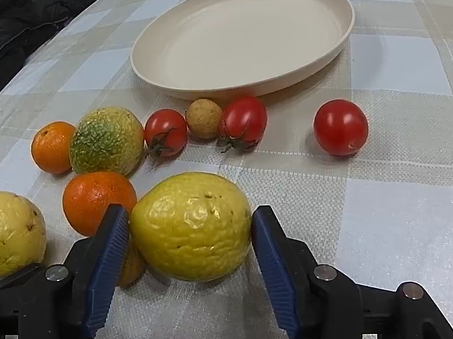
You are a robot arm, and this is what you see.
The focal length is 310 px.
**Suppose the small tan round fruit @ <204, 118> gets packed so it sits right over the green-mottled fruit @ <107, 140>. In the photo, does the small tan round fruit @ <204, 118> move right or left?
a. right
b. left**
b

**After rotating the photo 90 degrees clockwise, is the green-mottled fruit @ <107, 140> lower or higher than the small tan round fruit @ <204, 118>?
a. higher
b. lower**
a

